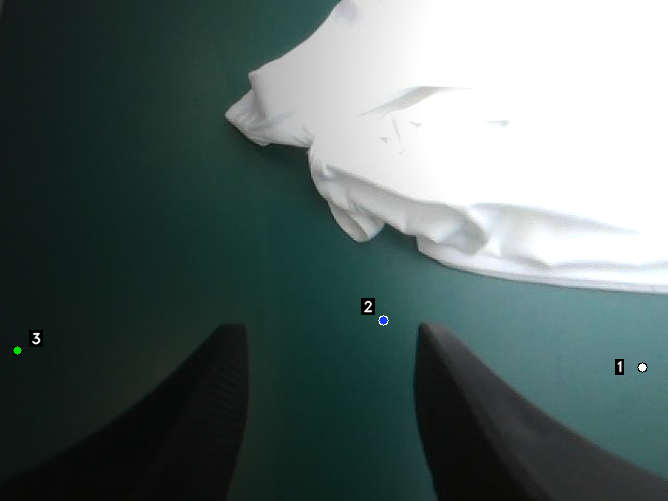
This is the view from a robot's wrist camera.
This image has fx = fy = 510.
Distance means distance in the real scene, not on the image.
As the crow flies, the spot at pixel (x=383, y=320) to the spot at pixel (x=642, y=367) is 13 centimetres.
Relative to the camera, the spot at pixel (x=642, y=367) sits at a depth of 25 centimetres.
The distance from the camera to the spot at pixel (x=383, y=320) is 27 centimetres.
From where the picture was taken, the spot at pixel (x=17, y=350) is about 29 centimetres away.
